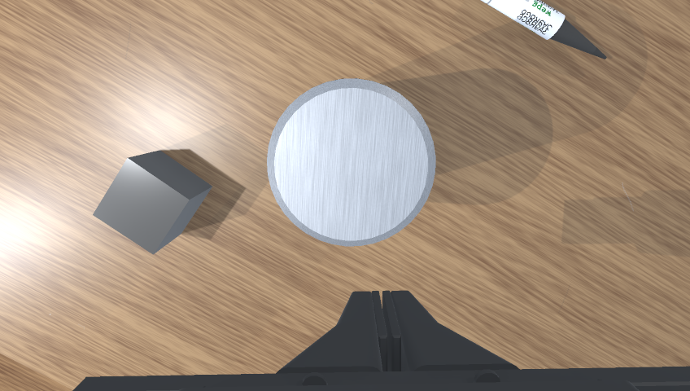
the depth at the can at column 351, row 162, in inches? Format: JSON
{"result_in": 7.2}
is the cube at column 152, row 199 more distant from the lens than the spot at column 263, row 213
Format: JSON
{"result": false}
What is the distance between the camera and the spot at column 683, row 344, in inches? Format: JSON
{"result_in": 12.4}
I need the actual distance from the marker at column 545, row 23 to the can at column 351, row 162, not the on-screen one. Measure in inches. Format: JSON
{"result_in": 6.5}
distance the cube at column 152, row 199 and the spot at column 370, row 73
Measure in inches. Format: JSON
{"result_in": 6.2}
How far is the marker at column 545, row 23 from me, looking through this camera, in inches? Format: JSON
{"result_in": 10.1}
Guess how far the spot at column 185, row 292 is from the lens. Measure in inches. Format: JSON
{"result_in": 12.5}
Report the depth value at the spot at column 652, row 194. Measure in inches. Format: JSON
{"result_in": 11.5}
